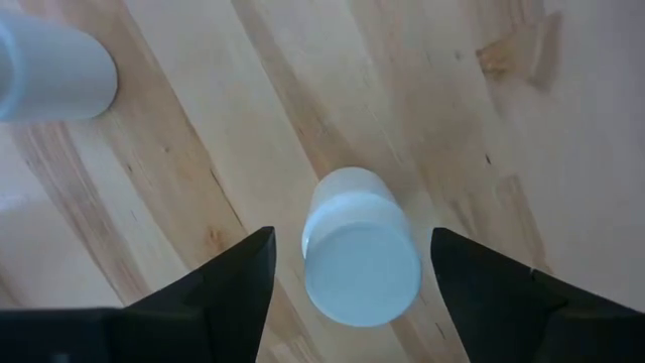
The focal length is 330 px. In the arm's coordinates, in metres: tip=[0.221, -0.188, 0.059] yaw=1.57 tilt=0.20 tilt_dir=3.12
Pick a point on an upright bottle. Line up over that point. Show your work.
Upright bottle: pixel (360, 264)
Spot straight below the gripper: (355, 241)
Error right in the picture ≈ 0.001 m
Error up in the picture ≈ -0.004 m
Picture right, in the arm's axes = (cos(yaw), sin(yaw)) = (cos(1.57), sin(1.57)) = (0.001, 1.000)
Picture up, in the arm's axes = (-sin(yaw), cos(yaw)) = (-1.000, 0.001)
Move = error right · picture right + error up · picture up = 0.001 · (0.001, 1.000) + (-0.004) · (-1.000, 0.001) = (0.004, 0.001) m
Goal = tip + move = (0.221, -0.188) + (0.004, 0.001) = (0.225, -0.187) m
Distance to move = √(0.004² + 0.001²) = 0.004 m
Lined up already (within 0.02 m)? 0.004 < 0.02, so yes
